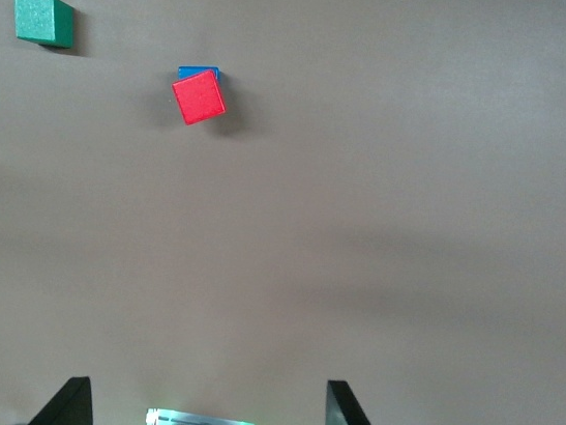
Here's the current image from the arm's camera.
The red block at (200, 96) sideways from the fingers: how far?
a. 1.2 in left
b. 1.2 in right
a
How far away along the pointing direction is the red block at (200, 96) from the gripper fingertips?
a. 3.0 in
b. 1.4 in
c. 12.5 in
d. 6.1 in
c
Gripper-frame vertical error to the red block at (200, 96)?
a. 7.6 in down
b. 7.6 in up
b
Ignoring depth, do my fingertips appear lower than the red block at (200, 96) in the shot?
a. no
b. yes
b
